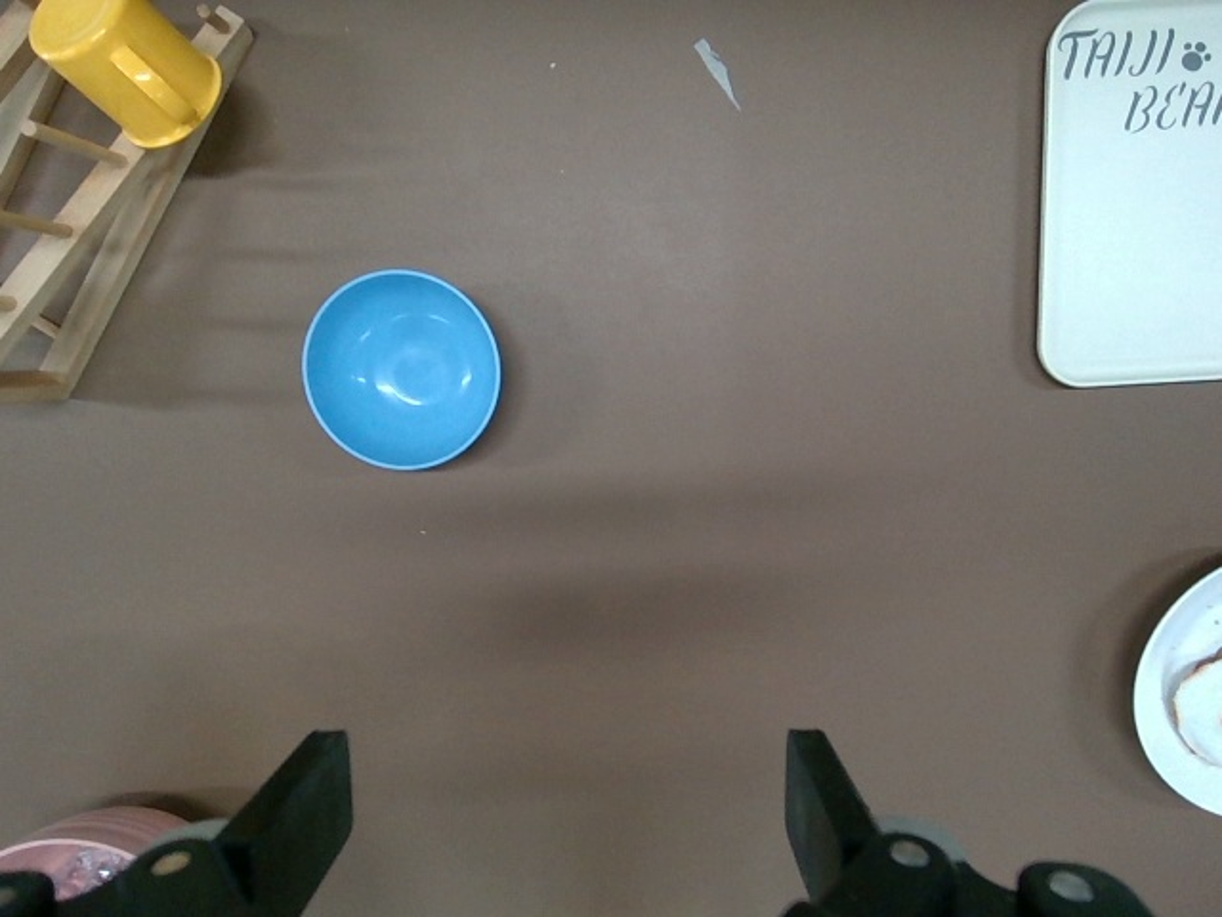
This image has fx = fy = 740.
Q: In the frame, is the blue bowl at (401, 362) to the right or to the left of the plate at (1186, 639)?
A: left
Q: Compared to the blue bowl at (401, 362), which way vertically is the plate at (1186, 639) in the image, down or up?
A: down
Q: Considering the gripper fingers open to 30 centimeters, is the blue bowl at (401, 362) narrow enough to fit between them? (yes/no)
A: yes
